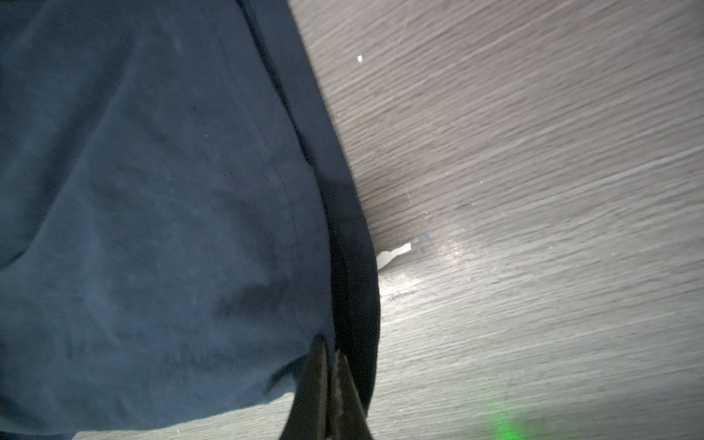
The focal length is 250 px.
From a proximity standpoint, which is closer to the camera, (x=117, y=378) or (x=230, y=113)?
(x=230, y=113)

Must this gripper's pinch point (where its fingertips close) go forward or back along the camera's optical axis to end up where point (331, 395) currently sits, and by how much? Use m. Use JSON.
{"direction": "back", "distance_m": 0.021}

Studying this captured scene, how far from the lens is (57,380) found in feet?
0.559

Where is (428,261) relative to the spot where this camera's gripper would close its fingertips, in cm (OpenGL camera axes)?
(4.7, 3.1, -3.4)

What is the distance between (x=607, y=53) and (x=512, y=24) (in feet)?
0.119

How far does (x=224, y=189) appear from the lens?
0.395ft

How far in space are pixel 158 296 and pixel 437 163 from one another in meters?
0.159

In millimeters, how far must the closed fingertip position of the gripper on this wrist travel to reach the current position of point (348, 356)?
36

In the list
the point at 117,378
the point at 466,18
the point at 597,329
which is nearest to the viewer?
the point at 466,18

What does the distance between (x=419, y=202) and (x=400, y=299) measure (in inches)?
2.05

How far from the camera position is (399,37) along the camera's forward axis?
10.5 cm

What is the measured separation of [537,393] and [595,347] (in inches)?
1.45

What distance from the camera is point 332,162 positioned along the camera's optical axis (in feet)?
0.398

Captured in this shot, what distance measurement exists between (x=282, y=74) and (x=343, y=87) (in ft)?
0.095

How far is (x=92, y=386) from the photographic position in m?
0.166

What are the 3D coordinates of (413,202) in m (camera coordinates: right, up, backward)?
(0.036, 0.009, -0.122)

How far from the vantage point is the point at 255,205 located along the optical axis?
122 millimetres

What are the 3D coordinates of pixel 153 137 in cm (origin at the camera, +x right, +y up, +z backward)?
(-8.9, 3.8, -11.9)

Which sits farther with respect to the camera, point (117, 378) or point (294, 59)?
point (117, 378)

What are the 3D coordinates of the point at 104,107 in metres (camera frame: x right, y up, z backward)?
(-0.115, 0.052, -0.120)

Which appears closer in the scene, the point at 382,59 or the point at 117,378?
the point at 382,59

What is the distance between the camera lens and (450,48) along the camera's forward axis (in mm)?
103

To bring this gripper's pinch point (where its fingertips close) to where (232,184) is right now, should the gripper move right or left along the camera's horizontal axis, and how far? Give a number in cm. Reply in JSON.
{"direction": "left", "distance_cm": 5.1}

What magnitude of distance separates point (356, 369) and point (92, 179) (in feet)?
0.533

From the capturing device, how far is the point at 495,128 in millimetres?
107

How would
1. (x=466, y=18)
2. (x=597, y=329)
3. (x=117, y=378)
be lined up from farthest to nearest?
1. (x=117, y=378)
2. (x=597, y=329)
3. (x=466, y=18)

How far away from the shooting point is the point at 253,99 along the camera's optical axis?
0.114 meters
